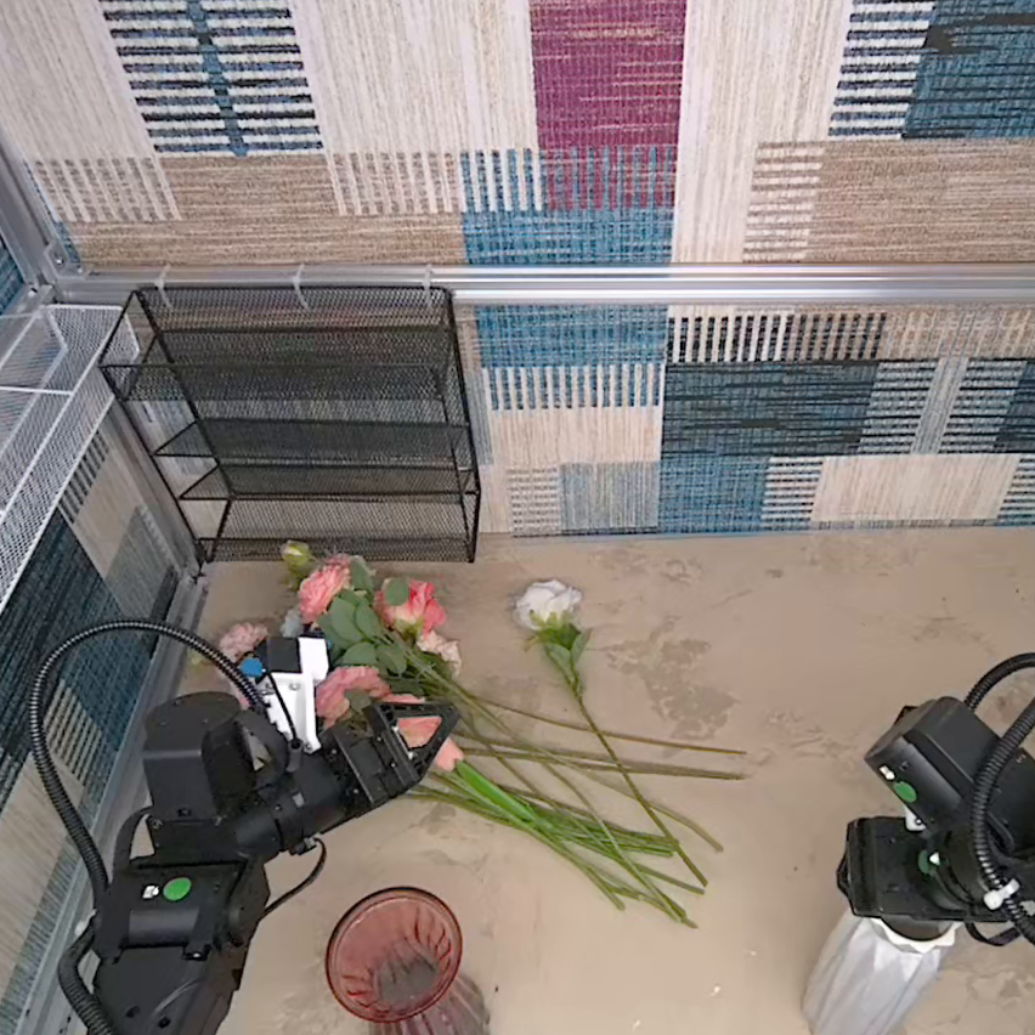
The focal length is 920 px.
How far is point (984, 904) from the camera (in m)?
0.485
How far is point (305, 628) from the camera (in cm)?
100.5
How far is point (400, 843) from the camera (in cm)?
96.0
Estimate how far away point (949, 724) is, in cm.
52.9
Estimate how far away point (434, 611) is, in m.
1.058
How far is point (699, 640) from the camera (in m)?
1.133
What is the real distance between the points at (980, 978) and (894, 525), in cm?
63.8
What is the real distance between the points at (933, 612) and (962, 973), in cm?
45.8
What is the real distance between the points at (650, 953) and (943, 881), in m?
0.381
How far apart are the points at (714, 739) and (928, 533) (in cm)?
47.7
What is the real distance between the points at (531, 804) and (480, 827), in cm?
6.1
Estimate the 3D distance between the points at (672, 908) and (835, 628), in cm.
43.1
